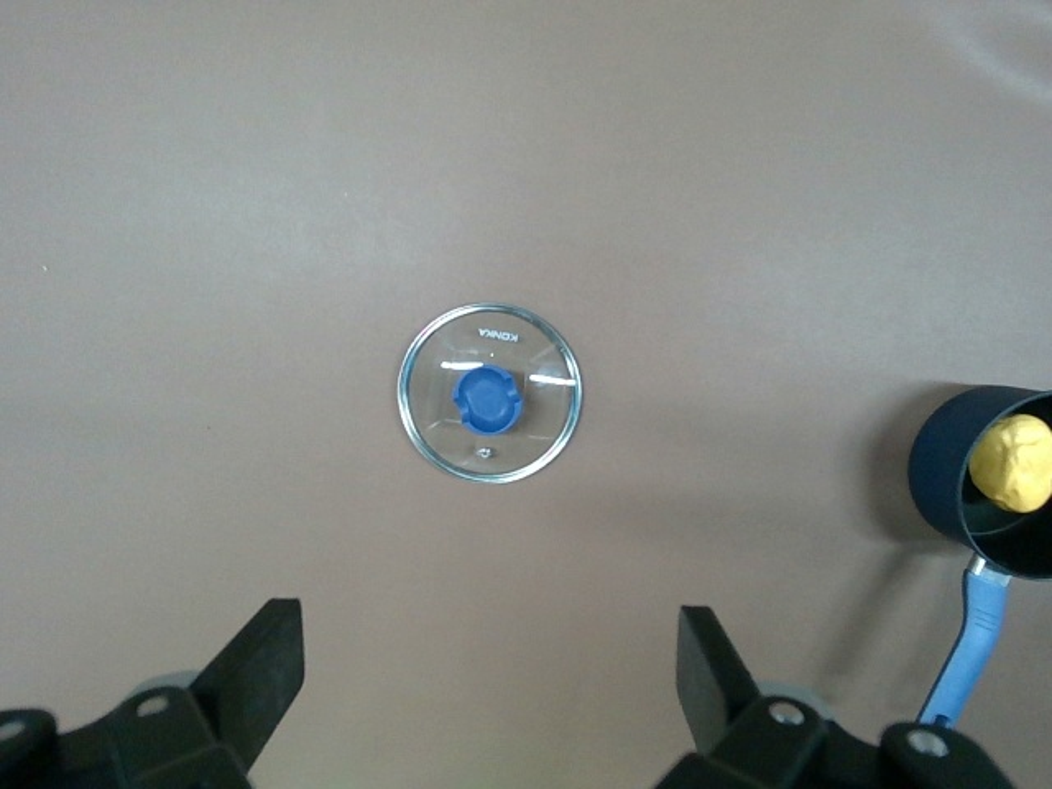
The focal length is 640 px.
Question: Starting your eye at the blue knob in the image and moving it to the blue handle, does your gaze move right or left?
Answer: right

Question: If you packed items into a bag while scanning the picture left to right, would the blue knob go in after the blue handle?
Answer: no

